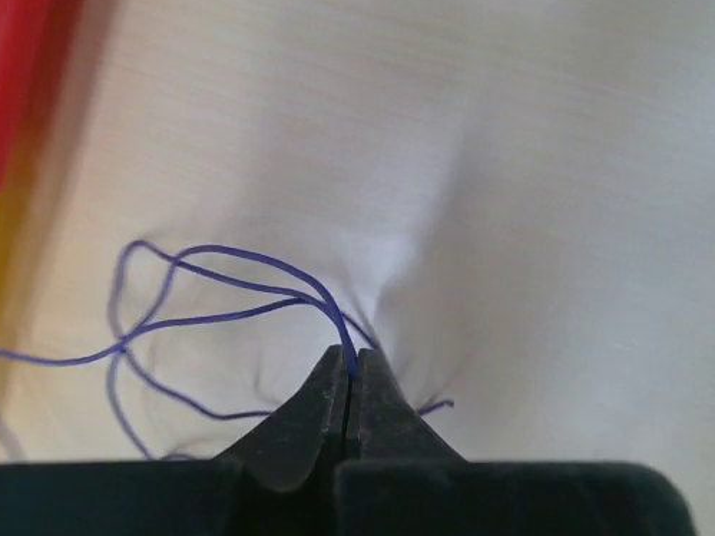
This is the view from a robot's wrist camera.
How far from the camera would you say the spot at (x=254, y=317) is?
19.1 cm
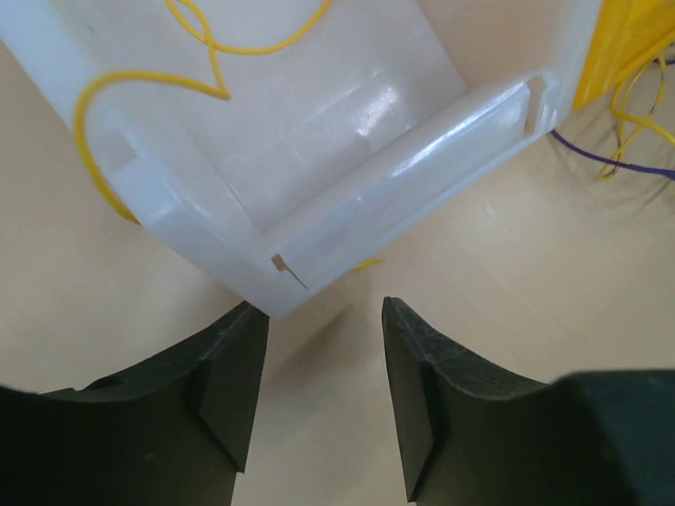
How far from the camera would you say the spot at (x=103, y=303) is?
15.8 cm
